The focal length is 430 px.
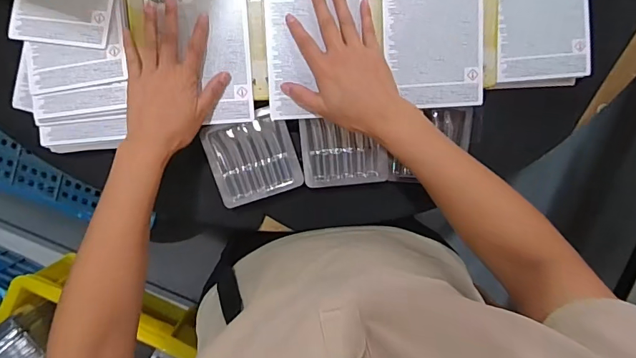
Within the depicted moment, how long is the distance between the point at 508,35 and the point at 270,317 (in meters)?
0.447

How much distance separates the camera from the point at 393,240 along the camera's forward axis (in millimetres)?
518

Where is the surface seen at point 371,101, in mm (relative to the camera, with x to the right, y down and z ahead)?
(56, -82, 461)

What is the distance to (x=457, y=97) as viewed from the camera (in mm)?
523

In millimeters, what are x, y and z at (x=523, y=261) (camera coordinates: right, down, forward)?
(183, 74, 400)

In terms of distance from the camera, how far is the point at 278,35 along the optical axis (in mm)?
499

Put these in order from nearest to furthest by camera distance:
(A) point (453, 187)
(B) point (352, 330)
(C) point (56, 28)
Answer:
(B) point (352, 330) → (A) point (453, 187) → (C) point (56, 28)

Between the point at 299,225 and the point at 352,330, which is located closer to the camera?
the point at 352,330

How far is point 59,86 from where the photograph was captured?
48.9 centimetres

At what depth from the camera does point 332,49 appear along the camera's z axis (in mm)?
480

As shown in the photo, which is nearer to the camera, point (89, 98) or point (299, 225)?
point (89, 98)

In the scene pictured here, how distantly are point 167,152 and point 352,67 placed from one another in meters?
0.220

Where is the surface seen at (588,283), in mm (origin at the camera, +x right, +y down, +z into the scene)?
(221, 86, 369)

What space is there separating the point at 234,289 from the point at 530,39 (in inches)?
18.55

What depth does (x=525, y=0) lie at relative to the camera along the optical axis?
546 mm

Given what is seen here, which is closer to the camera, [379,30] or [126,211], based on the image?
[126,211]

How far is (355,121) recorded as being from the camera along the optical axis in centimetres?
46.8

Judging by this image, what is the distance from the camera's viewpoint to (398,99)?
464 millimetres

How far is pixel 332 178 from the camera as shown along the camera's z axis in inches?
21.40

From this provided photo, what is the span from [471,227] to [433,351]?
0.192 metres

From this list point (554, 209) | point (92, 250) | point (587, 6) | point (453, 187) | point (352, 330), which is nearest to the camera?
point (352, 330)

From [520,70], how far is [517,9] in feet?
0.246

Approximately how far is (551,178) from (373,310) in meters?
1.257
